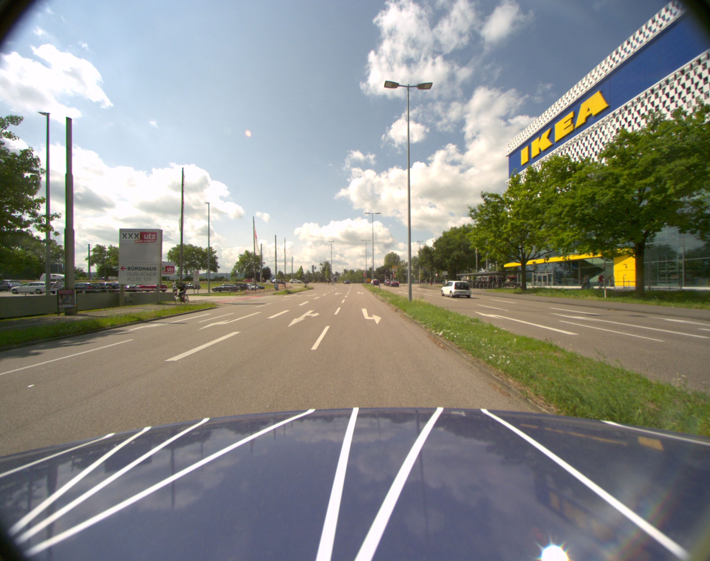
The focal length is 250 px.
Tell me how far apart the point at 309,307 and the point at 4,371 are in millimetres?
12029

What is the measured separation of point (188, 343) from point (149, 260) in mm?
15894

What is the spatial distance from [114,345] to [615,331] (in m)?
15.6

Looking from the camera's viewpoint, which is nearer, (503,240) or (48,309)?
(48,309)

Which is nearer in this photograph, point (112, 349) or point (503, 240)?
point (112, 349)

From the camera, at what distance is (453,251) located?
49006 mm

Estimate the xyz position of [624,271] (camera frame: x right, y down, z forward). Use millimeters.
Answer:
(35881, -1568, 33342)

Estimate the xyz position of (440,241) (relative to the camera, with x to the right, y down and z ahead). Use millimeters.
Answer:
(18404, -9077, 54297)

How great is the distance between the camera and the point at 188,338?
8.04m

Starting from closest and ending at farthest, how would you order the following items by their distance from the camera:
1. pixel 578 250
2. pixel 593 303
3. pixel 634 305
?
pixel 634 305, pixel 593 303, pixel 578 250

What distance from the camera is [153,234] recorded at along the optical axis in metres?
18.7

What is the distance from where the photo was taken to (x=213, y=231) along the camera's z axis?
37.7 metres

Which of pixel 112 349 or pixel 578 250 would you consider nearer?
pixel 112 349

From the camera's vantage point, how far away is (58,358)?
636 cm

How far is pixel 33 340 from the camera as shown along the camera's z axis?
24.9ft

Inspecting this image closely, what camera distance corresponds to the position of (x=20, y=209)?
33.7ft

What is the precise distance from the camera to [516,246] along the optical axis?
100ft

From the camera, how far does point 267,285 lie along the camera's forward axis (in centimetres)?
6834

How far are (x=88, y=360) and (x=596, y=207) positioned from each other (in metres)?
24.4

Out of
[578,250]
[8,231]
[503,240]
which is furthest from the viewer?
[503,240]

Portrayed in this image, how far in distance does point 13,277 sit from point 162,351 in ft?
38.2

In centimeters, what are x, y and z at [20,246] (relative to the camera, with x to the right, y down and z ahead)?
(-1339, -147, 994)

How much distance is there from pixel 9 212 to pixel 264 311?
11383 millimetres
